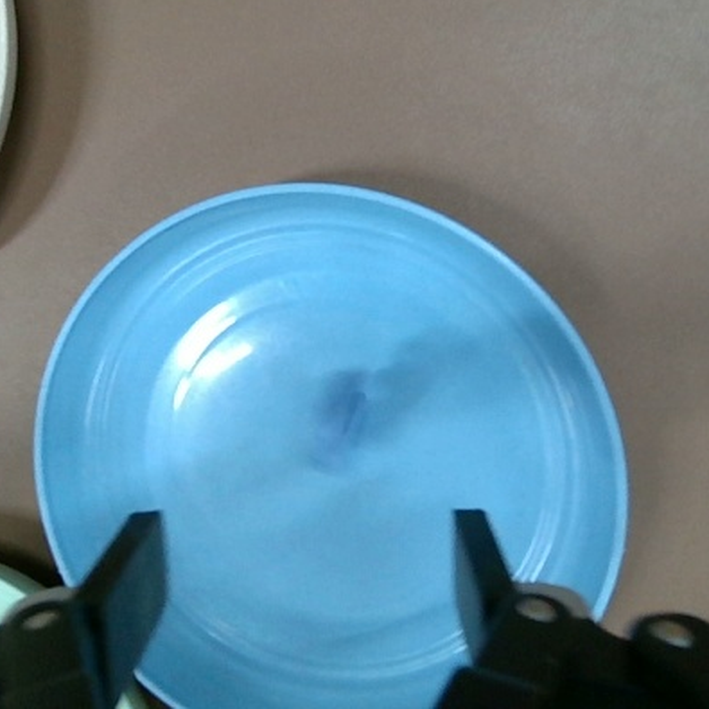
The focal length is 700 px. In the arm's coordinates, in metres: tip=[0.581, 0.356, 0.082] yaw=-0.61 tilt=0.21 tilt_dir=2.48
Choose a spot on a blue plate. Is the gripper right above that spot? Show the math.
Blue plate: pixel (307, 372)
Where the gripper would land: (362, 442)
Error right in the picture ≈ -0.017 m
Error up in the picture ≈ 0.023 m
Picture right, in the arm's axes = (cos(yaw), sin(yaw)) = (cos(-0.61), sin(-0.61)) = (0.820, -0.573)
Picture up, in the arm's axes = (-sin(yaw), cos(yaw)) = (0.573, 0.820)
Move = error right · picture right + error up · picture up = -0.017 · (0.820, -0.573) + 0.023 · (0.573, 0.820) = (-0.001, 0.029) m
Goal = tip + move = (0.581, 0.356) + (-0.001, 0.029) = (0.580, 0.385) m
Length of the move = √((-0.001)² + 0.029²) = 0.029 m
Lined up (within 0.02 m)? 0.029 ≥ 0.02, so no
